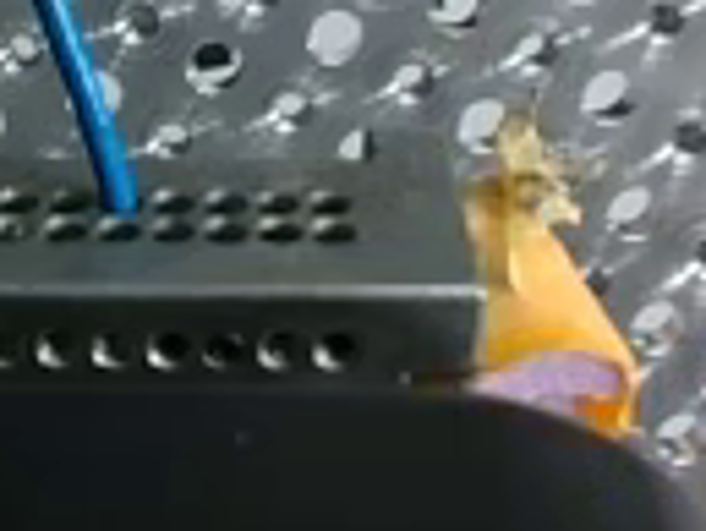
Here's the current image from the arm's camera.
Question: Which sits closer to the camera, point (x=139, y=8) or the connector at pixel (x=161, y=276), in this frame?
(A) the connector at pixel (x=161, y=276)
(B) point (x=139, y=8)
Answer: (A) the connector at pixel (x=161, y=276)

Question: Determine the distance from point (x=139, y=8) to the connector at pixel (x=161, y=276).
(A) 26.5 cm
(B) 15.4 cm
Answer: (B) 15.4 cm

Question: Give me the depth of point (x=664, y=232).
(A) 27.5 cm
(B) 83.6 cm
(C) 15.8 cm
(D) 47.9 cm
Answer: (A) 27.5 cm

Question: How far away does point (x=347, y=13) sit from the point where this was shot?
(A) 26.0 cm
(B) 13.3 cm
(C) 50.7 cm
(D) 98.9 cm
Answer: (A) 26.0 cm

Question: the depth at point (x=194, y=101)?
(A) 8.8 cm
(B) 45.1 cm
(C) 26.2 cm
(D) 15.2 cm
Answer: (C) 26.2 cm

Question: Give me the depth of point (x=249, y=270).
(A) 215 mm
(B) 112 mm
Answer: (B) 112 mm

